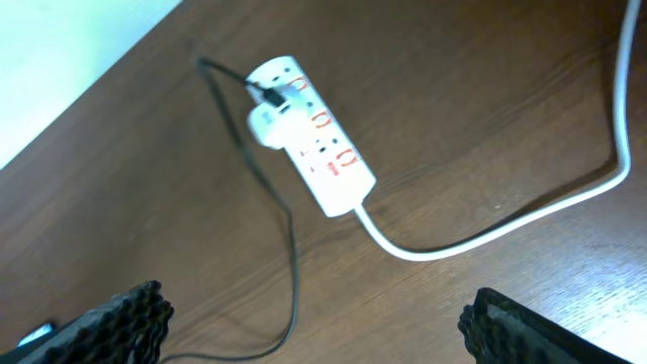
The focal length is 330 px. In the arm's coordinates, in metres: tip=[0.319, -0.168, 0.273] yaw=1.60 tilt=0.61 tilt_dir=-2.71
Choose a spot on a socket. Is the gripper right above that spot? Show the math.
Socket: pixel (331, 166)
Where the gripper would land: (388, 243)
Offset right in the picture ≈ -0.060 m
Offset up in the picture ≈ 0.087 m
Picture right, in the arm's axes = (cos(yaw), sin(yaw)) = (cos(1.60), sin(1.60)) = (-0.029, 1.000)
Picture up, in the arm's axes = (-sin(yaw), cos(yaw)) = (-1.000, -0.029)
Move = offset right × picture right + offset up × picture up = -0.060 × (-0.029, 1.000) + 0.087 × (-1.000, -0.029) = (-0.085, -0.063) m
Goal = tip + move = (0.319, -0.168) + (-0.085, -0.063) = (0.234, -0.231) m
Length of the move = √((-0.085)² + (-0.063)²) = 0.106 m
Lined up (within 0.02 m)? 0.106 ≥ 0.02, so no
